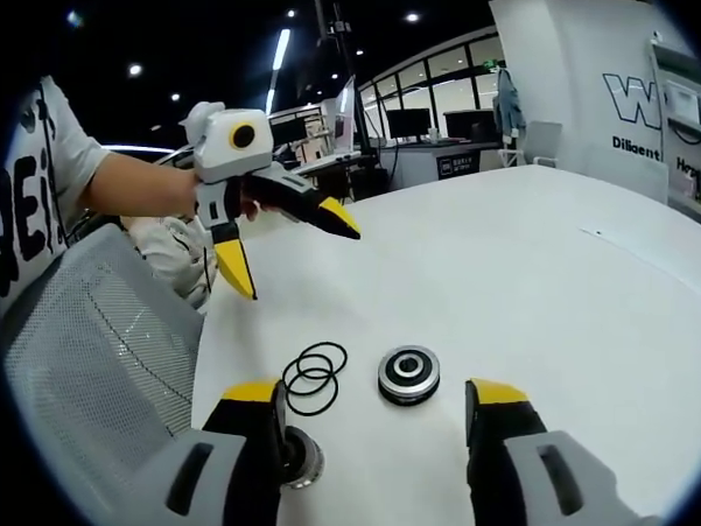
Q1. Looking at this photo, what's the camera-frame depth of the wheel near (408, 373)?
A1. 14.4 cm

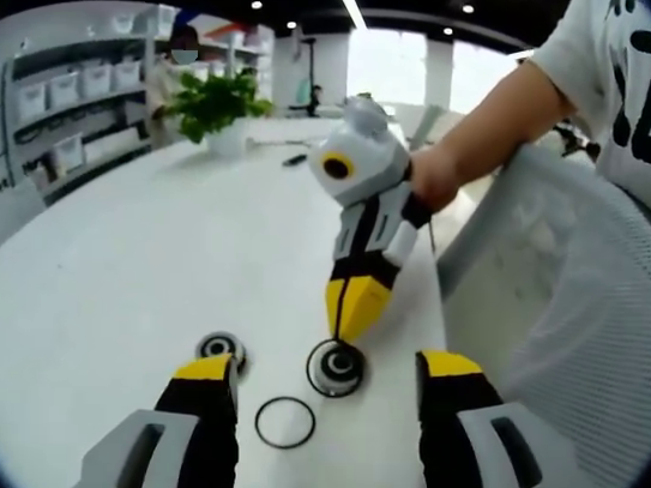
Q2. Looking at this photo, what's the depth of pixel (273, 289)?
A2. 27.1 cm

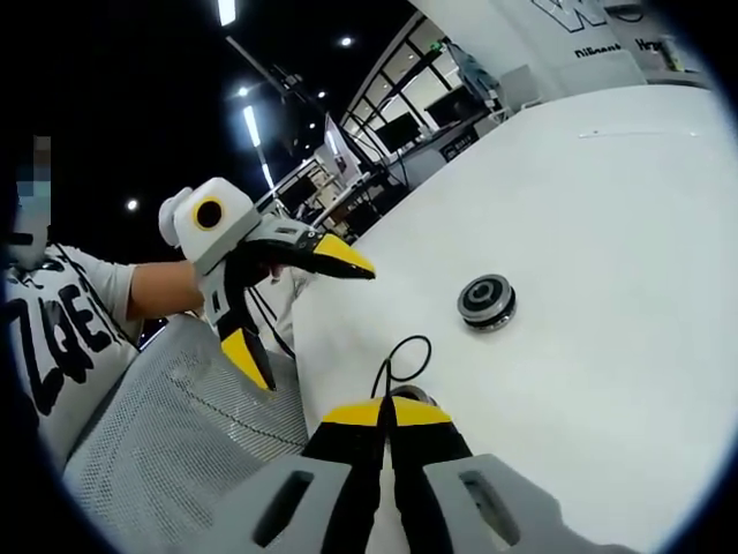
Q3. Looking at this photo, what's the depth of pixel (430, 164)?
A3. 200.1 cm

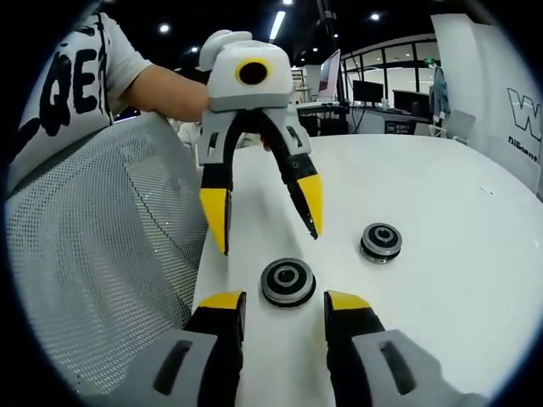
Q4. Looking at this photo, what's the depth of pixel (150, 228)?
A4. 16.1 cm

